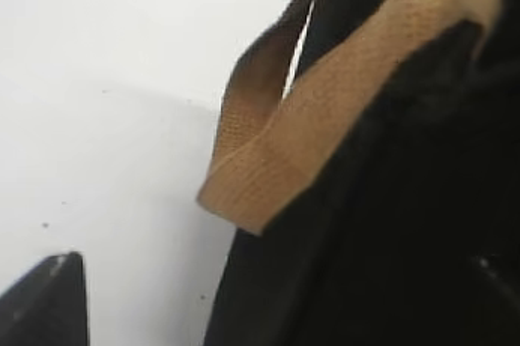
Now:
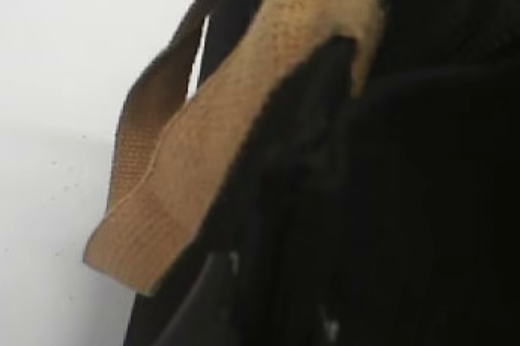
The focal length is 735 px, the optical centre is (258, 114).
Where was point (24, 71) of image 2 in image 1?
[140, 36]
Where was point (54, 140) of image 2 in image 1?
[164, 100]
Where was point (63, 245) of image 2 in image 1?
[168, 194]
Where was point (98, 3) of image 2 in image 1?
out of view
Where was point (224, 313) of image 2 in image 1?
on the gripper
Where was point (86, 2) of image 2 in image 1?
out of view
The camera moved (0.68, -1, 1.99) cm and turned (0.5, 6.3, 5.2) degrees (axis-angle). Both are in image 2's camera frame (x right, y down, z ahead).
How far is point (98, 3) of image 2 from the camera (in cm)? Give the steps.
Match in image 1: out of view, so can't triangulate
Estimated depth ≈ 45.6 cm
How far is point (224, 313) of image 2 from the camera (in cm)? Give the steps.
Match in image 1: it moves with the camera, so can't triangulate
Estimated depth ≈ 9.5 cm
